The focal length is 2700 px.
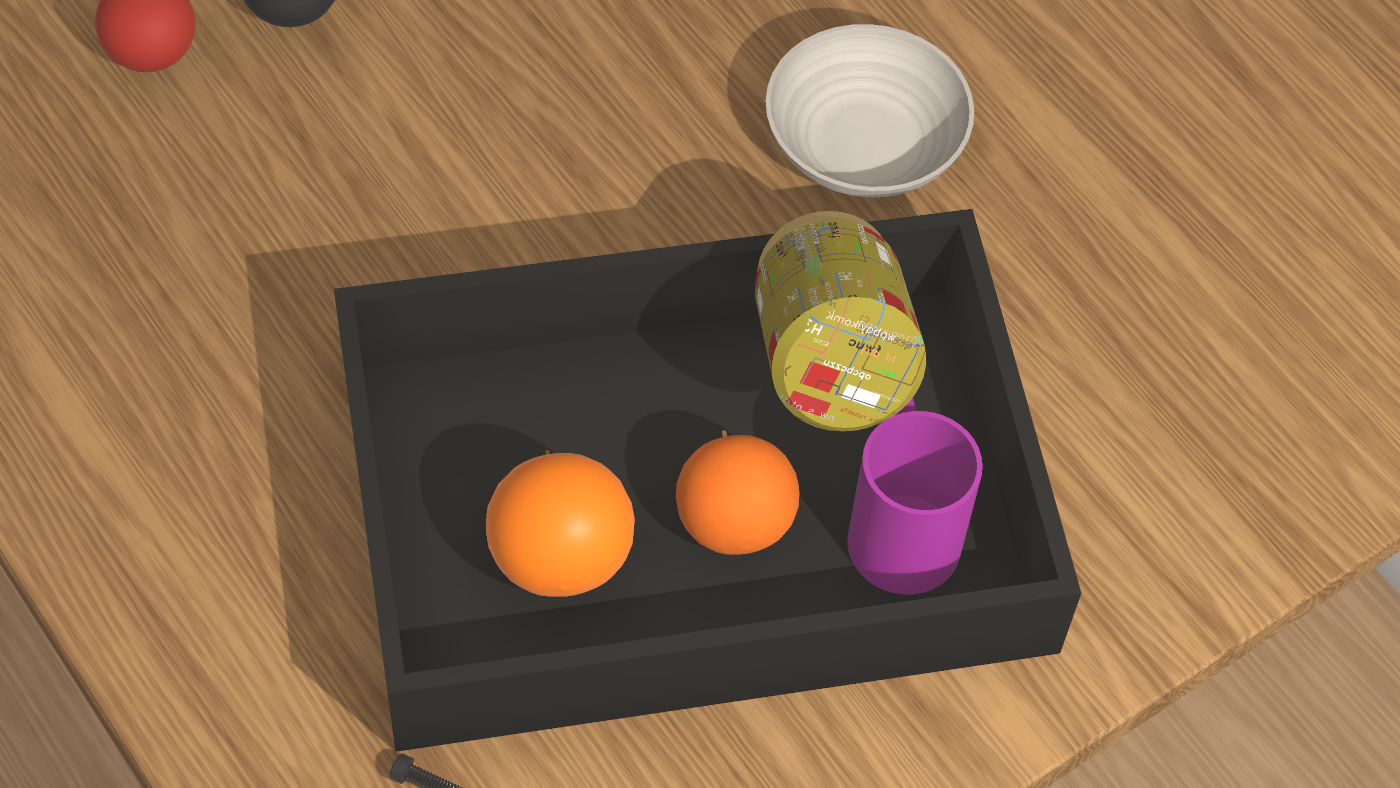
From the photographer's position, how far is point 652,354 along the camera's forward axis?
5.348 ft

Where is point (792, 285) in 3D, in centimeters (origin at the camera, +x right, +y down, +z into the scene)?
(5.1, -6.0, 149.5)

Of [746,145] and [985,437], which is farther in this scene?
[746,145]

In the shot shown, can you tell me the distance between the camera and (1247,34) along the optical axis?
5.852ft

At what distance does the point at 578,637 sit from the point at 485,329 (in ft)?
0.659

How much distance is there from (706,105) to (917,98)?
13.5 centimetres

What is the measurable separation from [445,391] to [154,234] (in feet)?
0.705

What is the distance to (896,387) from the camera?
58.53 inches

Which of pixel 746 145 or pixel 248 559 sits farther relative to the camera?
pixel 746 145

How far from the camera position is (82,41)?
1740 millimetres

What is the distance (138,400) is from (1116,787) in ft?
3.132

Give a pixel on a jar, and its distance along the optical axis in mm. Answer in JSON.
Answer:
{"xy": [838, 322], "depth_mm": 1462}

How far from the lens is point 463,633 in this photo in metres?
1.527

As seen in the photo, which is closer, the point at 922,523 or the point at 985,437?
the point at 922,523

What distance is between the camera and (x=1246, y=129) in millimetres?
1742

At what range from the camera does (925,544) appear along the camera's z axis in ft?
4.924

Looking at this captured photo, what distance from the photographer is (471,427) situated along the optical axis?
62.91 inches

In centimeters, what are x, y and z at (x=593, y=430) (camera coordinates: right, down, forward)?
(-6.3, 2.2, 160.0)
